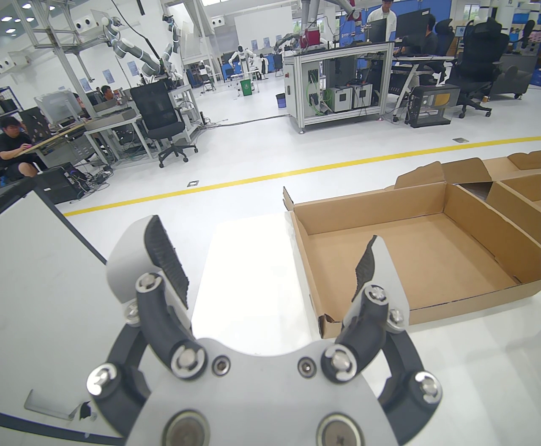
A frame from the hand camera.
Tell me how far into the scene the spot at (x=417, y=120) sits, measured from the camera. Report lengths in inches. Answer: 100.5
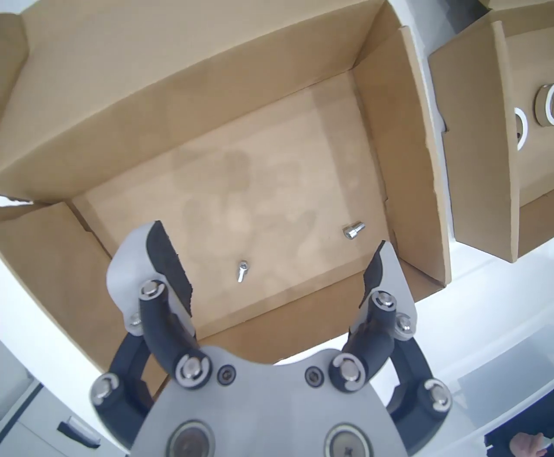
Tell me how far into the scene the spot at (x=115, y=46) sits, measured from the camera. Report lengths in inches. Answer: 4.5
